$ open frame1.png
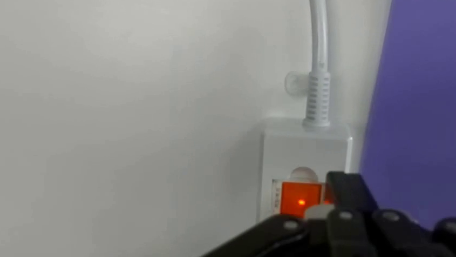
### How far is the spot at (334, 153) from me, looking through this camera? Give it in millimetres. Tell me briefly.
Maybe 201 mm.

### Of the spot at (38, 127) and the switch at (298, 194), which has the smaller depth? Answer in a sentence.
The closer one is the switch at (298, 194).

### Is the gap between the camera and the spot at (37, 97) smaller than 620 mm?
yep

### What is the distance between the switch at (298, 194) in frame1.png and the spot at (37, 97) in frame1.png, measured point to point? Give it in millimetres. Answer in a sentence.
They're about 172 mm apart.

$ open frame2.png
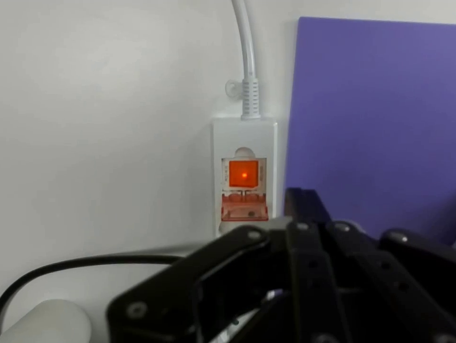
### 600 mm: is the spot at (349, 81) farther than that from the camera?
nope

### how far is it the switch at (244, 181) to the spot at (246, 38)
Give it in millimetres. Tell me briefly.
Around 108 mm.

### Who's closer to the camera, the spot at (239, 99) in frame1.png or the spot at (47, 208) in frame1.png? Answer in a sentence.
The closer one is the spot at (239, 99) in frame1.png.

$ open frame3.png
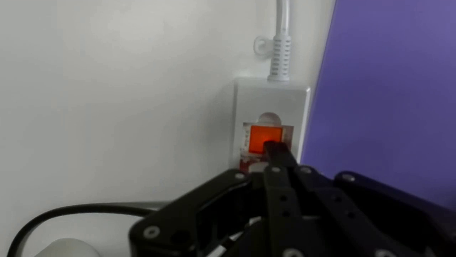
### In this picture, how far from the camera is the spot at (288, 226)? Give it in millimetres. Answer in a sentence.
It's about 82 mm away.

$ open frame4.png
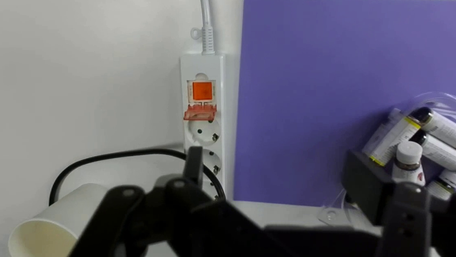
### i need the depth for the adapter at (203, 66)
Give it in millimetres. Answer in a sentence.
Its depth is about 325 mm.

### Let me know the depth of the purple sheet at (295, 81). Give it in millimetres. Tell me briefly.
359 mm or so.

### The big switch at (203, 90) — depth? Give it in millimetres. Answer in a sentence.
That's 329 mm.

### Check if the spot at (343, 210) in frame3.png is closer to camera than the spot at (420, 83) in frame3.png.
yep

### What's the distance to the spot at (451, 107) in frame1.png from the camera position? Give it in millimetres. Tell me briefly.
Approximately 223 mm.

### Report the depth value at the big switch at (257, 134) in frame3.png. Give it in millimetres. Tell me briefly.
Maybe 173 mm.

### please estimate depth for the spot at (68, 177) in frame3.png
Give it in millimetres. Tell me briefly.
Close to 232 mm.

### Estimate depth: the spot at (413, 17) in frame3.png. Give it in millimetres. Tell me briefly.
Maybe 184 mm.

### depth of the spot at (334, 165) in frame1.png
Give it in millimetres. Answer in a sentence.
The camera is 202 mm from the spot at (334, 165) in frame1.png.

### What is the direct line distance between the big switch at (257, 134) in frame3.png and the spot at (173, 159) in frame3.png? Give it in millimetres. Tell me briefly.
About 86 mm, straight-line.

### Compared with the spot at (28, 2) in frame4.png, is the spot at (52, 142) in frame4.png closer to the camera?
nope

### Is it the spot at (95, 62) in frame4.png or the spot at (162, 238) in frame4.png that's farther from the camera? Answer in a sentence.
My answer is the spot at (95, 62) in frame4.png.

